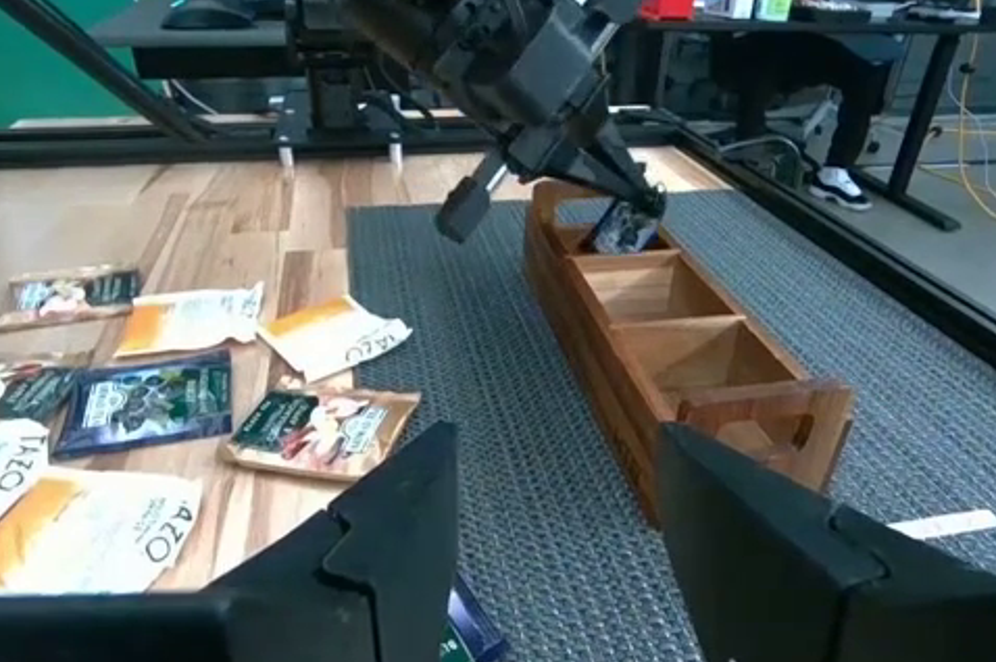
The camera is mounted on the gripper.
distance from fingertips to the wooden tray located at <680, 361>? Answer: Roughly 23.9 cm
